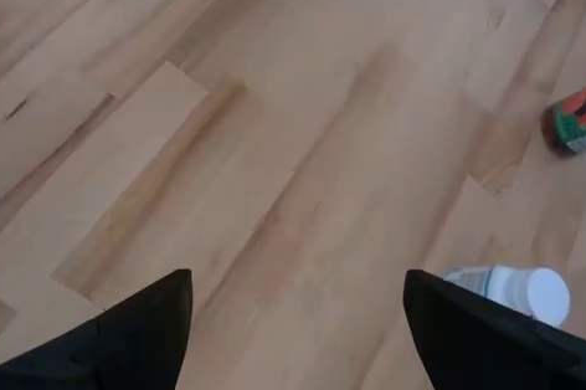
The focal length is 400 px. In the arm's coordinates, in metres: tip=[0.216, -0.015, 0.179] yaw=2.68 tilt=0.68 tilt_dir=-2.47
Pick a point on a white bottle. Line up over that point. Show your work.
White bottle: pixel (528, 290)
Going straight down, the gripper lands at: (195, 313)
Error right in the image: about 0.213 m
Error up in the image: about 0.013 m
Image right, in the arm's axes = (cos(yaw), sin(yaw)) = (cos(2.68), sin(2.68)) = (-0.895, 0.445)
Image up, in the arm's axes = (-sin(yaw), cos(yaw)) = (-0.445, -0.895)
Move = error right * image right + error up * image up = 0.213 * (-0.895, 0.445) + 0.013 * (-0.445, -0.895) = (-0.196, 0.083) m
Target = tip + move = (0.216, -0.015) + (-0.196, 0.083) = (0.020, 0.068) m
Length of the move = sqrt((-0.196)^2 + 0.083^2) = 0.213 m
Lined up before moving (within 0.02 m)? 0.213 >= 0.02, so no
